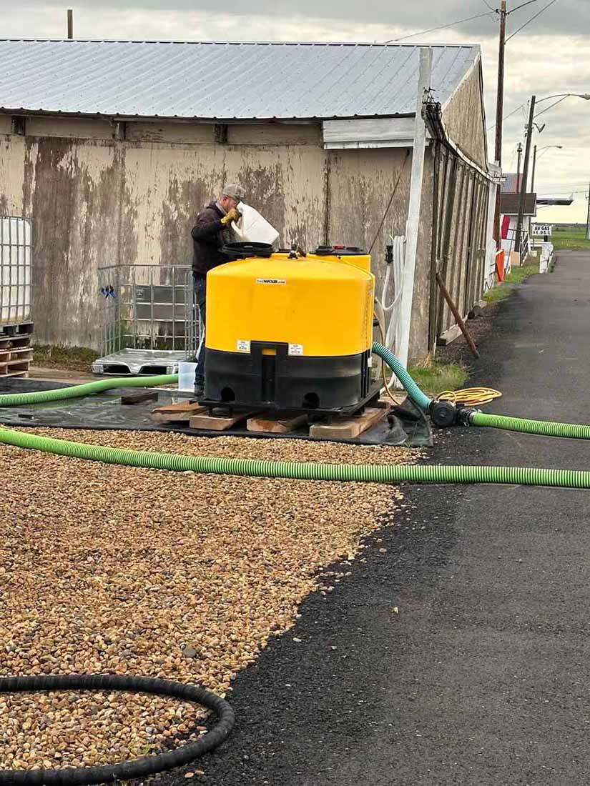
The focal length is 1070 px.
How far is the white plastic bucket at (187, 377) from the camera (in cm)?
1057.0
